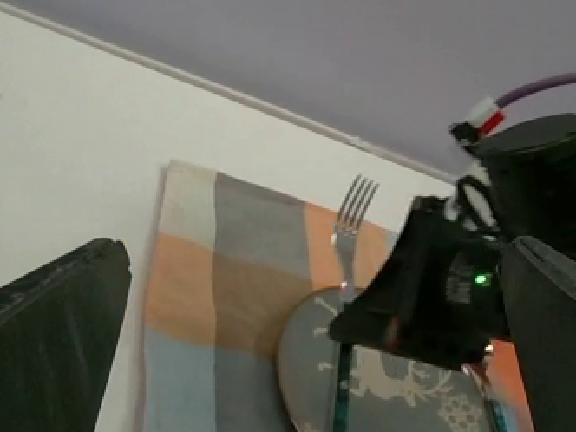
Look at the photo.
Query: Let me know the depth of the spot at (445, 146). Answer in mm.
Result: 916 millimetres
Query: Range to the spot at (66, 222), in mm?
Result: 555 millimetres
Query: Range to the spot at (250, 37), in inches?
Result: 30.8 inches
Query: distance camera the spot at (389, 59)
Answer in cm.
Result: 81.3 centimetres
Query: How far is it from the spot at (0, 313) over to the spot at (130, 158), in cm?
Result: 55.3 centimetres
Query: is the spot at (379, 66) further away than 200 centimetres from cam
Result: no
